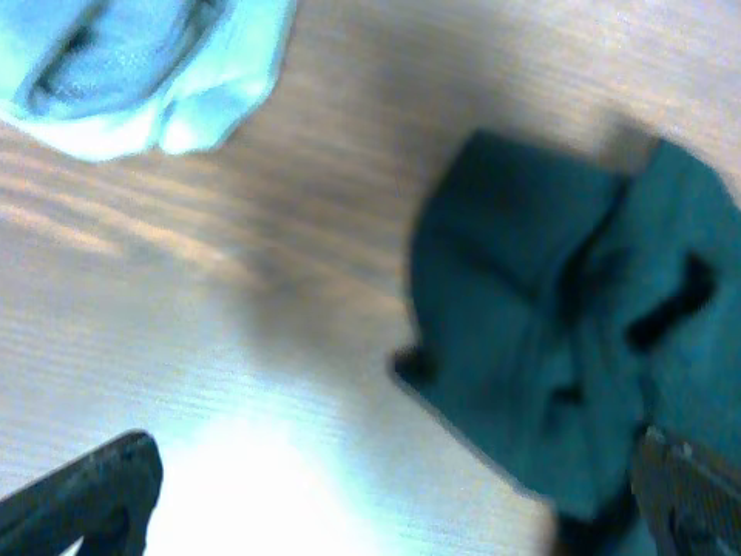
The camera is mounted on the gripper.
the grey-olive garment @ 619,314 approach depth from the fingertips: 128 millimeters.
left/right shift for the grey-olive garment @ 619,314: Right 101 millimeters.
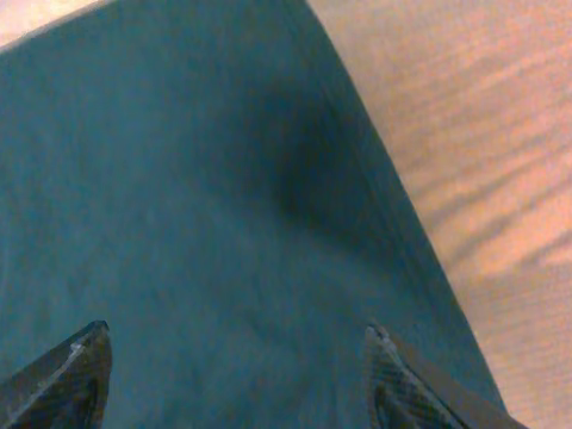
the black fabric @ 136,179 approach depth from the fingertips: 165 millimeters.
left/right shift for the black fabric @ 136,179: Left 66 millimeters.
